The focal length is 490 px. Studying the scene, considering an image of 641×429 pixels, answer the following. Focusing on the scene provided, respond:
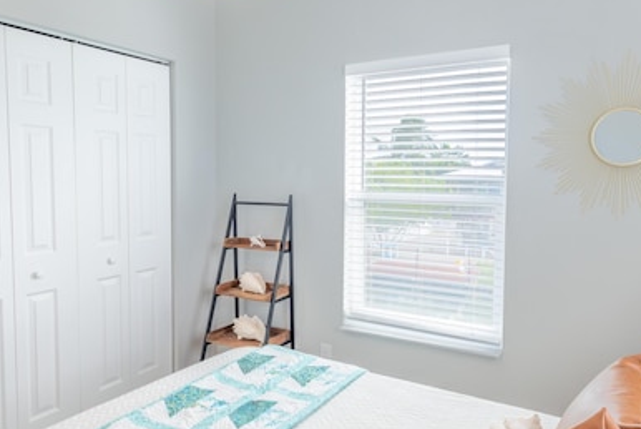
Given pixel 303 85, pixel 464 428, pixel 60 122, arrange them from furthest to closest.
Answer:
pixel 303 85, pixel 60 122, pixel 464 428

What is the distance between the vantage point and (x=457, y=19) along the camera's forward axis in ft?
8.14

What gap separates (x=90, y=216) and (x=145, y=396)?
1255 mm

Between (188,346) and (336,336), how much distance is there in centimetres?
103

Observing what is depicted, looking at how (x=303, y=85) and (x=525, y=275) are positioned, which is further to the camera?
(x=303, y=85)

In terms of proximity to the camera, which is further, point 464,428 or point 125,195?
point 125,195

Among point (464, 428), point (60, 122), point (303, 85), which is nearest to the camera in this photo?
point (464, 428)

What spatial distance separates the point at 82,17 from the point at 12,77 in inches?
19.1

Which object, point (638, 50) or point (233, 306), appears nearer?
point (638, 50)

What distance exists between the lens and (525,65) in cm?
230

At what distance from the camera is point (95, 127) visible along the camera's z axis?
2.70 metres

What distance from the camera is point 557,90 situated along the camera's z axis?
2.24m

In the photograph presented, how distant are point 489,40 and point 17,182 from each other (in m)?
2.37

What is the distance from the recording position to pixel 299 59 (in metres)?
3.00

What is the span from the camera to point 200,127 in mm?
3272

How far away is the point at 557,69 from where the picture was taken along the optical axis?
2234mm

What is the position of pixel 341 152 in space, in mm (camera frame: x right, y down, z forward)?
(129, -370, 2894)

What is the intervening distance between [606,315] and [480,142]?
3.31 feet

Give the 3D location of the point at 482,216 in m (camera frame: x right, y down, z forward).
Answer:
(0.85, 0.01, 2.52)

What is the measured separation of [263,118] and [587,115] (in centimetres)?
187

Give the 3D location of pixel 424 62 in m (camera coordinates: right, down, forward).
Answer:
(0.56, -0.82, 2.61)

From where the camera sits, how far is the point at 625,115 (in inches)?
82.3

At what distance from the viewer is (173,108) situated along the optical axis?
311 centimetres
